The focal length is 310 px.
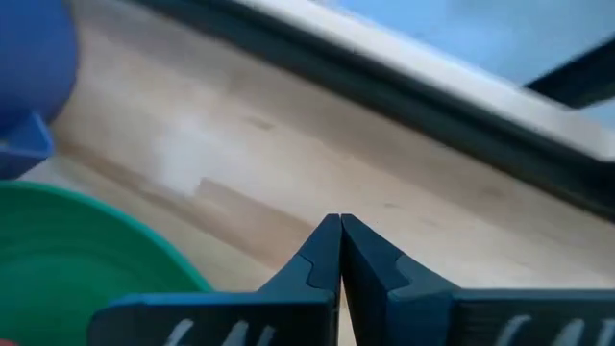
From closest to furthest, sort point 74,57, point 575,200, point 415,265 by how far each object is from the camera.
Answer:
point 415,265
point 575,200
point 74,57

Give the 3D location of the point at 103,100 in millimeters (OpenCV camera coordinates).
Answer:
(-125, -44, 186)

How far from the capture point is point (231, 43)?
17.8 cm

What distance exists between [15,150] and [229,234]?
0.111 m

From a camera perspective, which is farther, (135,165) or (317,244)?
(135,165)

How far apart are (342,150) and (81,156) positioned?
0.509 feet

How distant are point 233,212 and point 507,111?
0.153 m

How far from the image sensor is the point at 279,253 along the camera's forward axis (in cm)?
17.1

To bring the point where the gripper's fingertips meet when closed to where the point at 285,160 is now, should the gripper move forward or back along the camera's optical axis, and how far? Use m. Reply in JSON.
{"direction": "forward", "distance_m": 0.065}

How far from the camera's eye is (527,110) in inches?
6.24

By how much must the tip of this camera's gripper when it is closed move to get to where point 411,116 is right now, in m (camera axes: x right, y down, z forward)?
(0.040, -0.048, 0.049)

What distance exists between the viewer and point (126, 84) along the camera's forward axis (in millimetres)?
185

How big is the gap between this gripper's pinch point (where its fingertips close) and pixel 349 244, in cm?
2.3

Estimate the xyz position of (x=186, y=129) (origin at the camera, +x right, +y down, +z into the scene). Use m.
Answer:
(-0.072, -0.026, 0.180)

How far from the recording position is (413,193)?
0.167 meters

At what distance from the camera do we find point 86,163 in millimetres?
184

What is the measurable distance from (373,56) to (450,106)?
0.149 ft

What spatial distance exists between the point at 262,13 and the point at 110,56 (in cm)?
10.2

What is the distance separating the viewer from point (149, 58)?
7.29 inches

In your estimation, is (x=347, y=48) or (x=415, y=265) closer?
(x=415, y=265)

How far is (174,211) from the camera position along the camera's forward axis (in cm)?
17.7

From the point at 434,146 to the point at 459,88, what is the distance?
3.1 cm

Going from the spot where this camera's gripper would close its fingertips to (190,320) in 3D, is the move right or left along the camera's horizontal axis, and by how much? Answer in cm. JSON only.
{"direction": "left", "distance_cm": 2.5}

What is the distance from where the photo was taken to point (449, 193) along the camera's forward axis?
165mm

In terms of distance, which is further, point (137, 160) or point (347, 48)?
point (137, 160)

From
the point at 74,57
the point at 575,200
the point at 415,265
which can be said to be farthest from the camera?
the point at 74,57

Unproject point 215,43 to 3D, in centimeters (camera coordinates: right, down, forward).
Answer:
(-5.6, -7.6, 18.2)
